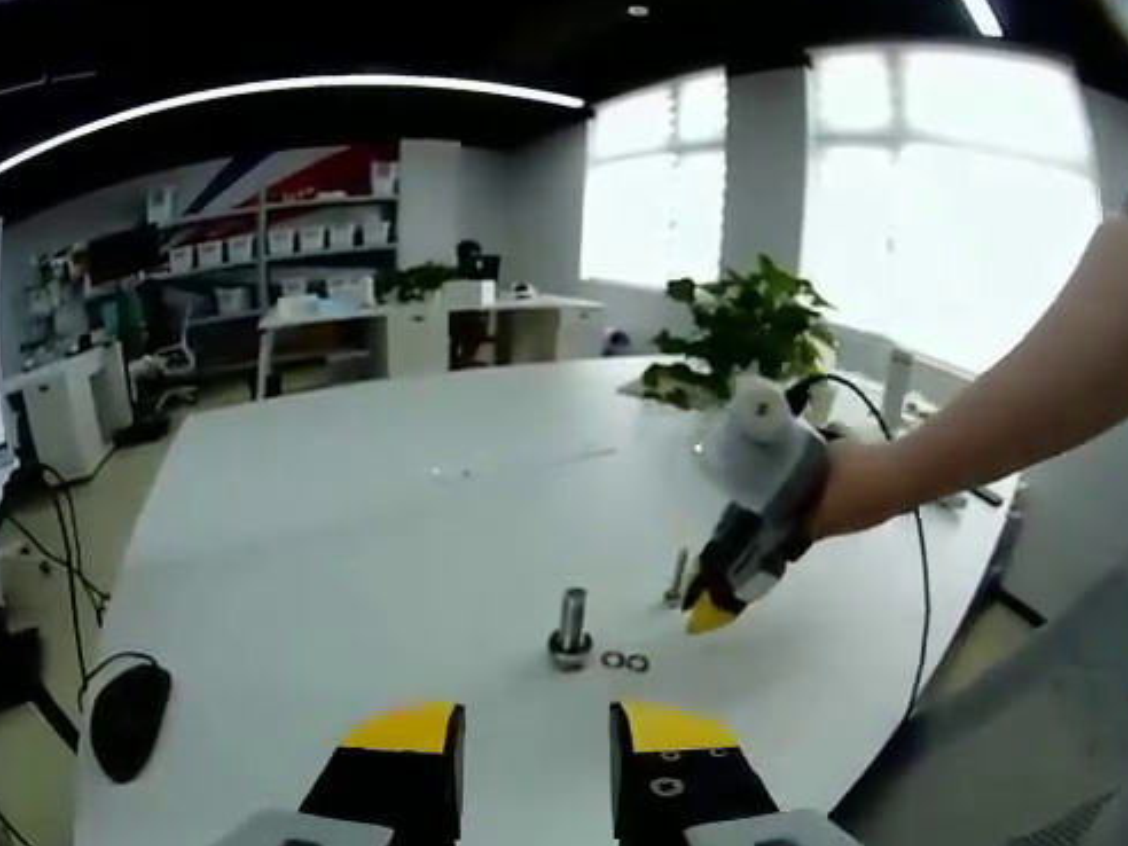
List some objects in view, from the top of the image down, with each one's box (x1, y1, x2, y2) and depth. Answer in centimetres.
- white storage bin: [360, 218, 392, 248]; 453.6 cm
- white storage bin: [298, 225, 326, 252]; 418.7 cm
- white storage bin: [227, 234, 254, 264]; 393.1 cm
- green potted plant: [642, 254, 835, 410]; 93.8 cm
- green potted plant: [376, 261, 459, 305]; 312.9 cm
- white desk: [254, 296, 603, 401]; 290.5 cm
- white cabinet: [383, 305, 449, 378]; 290.6 cm

